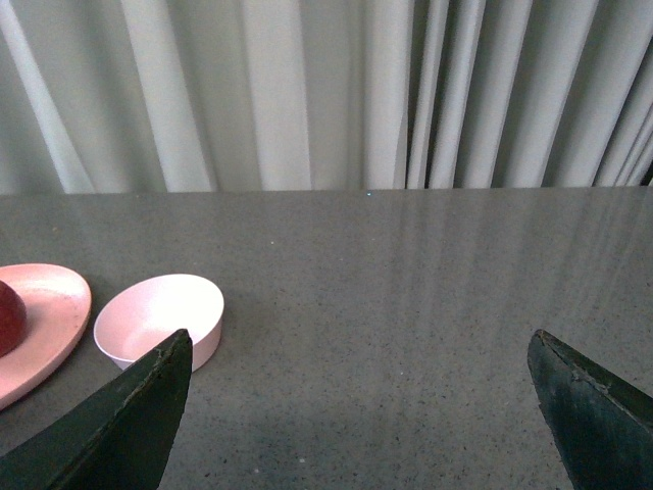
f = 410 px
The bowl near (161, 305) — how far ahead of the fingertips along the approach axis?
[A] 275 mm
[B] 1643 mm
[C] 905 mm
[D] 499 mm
A
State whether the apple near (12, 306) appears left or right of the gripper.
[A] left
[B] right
A
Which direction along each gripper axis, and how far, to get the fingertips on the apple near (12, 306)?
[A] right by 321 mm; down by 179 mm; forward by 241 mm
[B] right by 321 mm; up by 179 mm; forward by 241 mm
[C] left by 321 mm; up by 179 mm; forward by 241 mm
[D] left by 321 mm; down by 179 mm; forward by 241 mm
D
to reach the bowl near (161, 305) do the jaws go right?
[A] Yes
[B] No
B
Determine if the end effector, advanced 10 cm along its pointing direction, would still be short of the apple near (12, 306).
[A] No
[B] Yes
B
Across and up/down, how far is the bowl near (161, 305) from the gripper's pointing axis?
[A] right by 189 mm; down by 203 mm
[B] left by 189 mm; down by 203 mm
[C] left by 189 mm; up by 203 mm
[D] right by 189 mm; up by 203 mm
B
